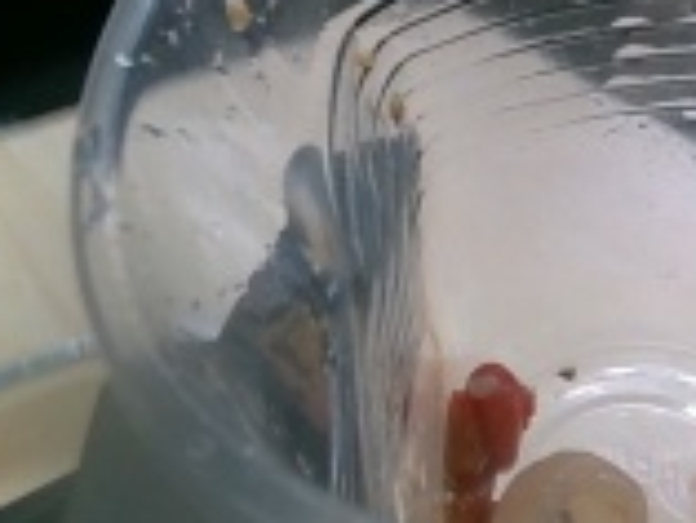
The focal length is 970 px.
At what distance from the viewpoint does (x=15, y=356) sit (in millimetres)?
430

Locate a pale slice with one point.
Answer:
[574,503]

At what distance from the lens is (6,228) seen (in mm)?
490

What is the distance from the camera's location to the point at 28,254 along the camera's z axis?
476 millimetres

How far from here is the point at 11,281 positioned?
1.521ft

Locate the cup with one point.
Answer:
(693, 201)
